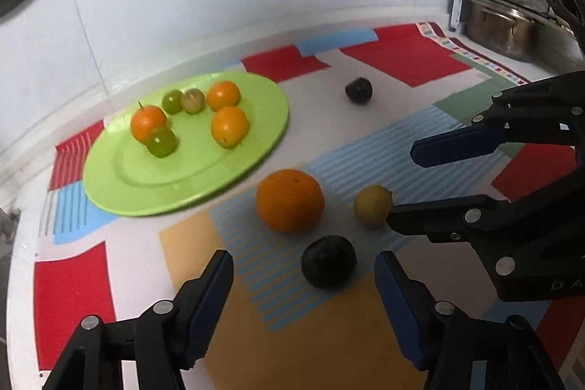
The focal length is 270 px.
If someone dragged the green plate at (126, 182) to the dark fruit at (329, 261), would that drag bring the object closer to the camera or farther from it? Closer
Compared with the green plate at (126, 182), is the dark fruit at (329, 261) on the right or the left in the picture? Right
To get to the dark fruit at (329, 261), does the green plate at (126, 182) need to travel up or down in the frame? Down
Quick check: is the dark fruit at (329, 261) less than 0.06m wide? Yep
